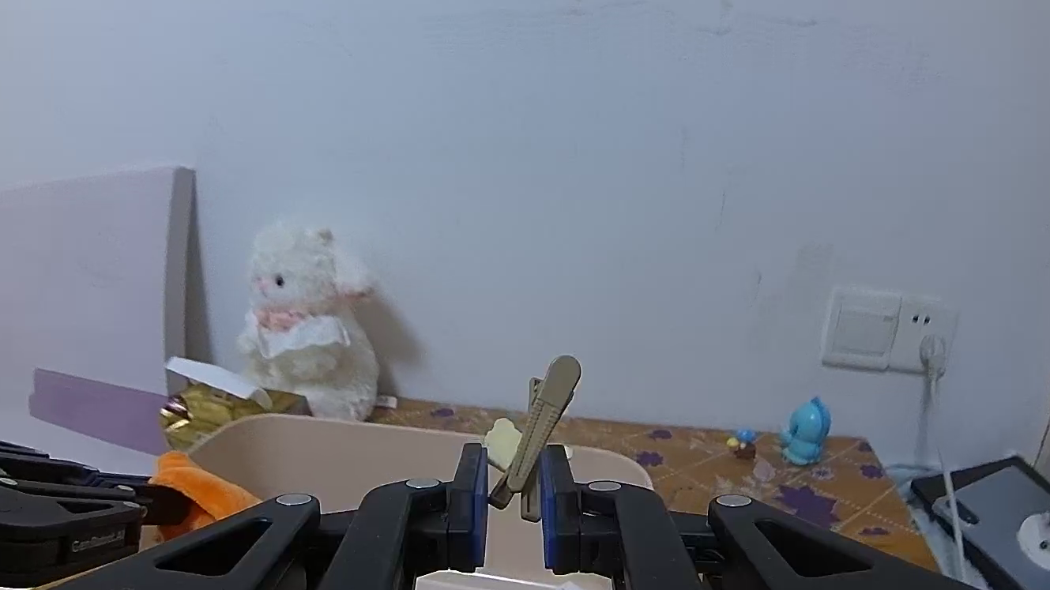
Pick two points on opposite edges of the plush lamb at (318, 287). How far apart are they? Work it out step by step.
Actual size ≈ 17.7 cm
Edges: (302, 394), (328, 230)
Apparent size = √((328 - 302)² + (394 - 230)²) = 166 px
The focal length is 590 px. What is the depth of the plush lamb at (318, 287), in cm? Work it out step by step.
Depth = focal length × actual size / apparent size = 590 × 17.7 / 166 = 62.9 cm
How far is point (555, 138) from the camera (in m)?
0.60
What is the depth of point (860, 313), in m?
0.59
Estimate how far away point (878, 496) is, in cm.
50.9
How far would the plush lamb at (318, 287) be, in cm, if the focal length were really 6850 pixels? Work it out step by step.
Depth = focal length × actual size / apparent size = 6850 × 17.7 / 166 = 730.4 cm
